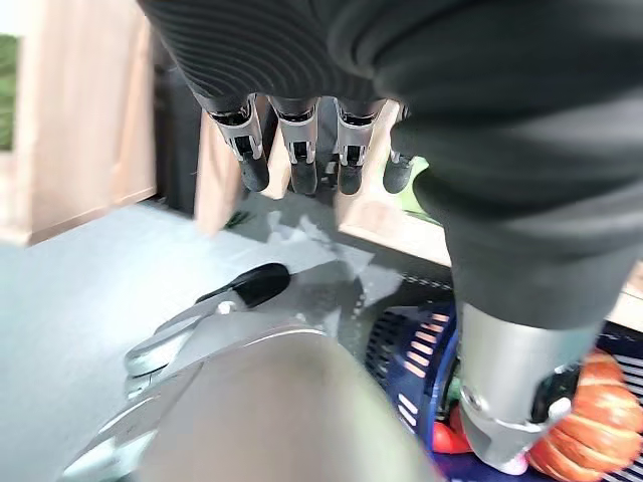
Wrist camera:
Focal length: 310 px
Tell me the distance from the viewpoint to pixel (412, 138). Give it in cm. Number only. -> 6.3
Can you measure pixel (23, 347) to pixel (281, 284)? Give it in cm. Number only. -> 50.4
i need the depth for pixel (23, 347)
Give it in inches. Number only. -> 23.8
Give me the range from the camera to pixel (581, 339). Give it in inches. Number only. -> 2.4
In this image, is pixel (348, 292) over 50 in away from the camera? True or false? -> false
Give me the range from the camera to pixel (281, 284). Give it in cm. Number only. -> 66.2
